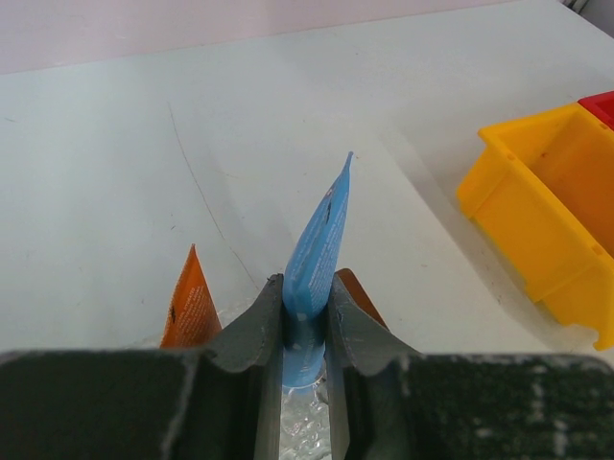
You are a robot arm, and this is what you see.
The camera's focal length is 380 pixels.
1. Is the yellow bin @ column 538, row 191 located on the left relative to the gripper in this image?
No.
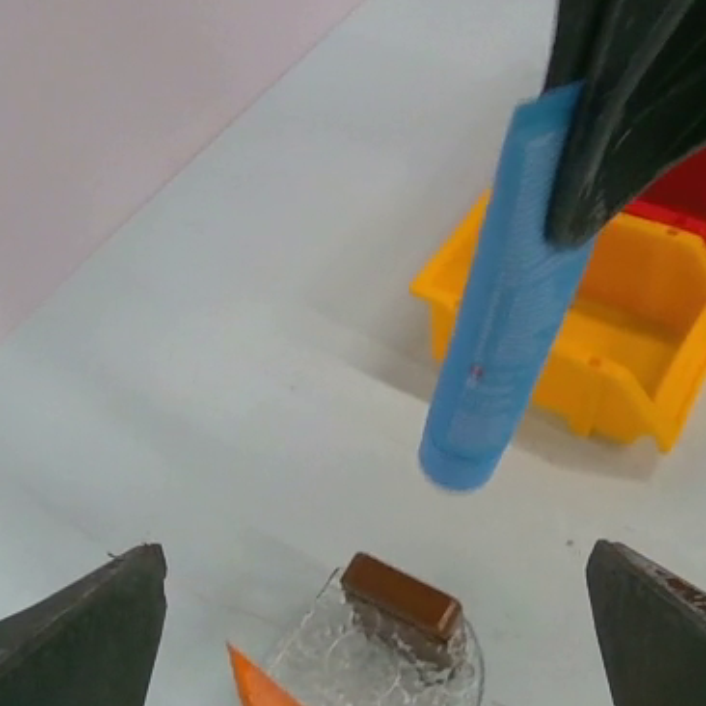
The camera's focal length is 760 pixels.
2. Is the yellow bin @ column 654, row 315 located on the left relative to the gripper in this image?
No.
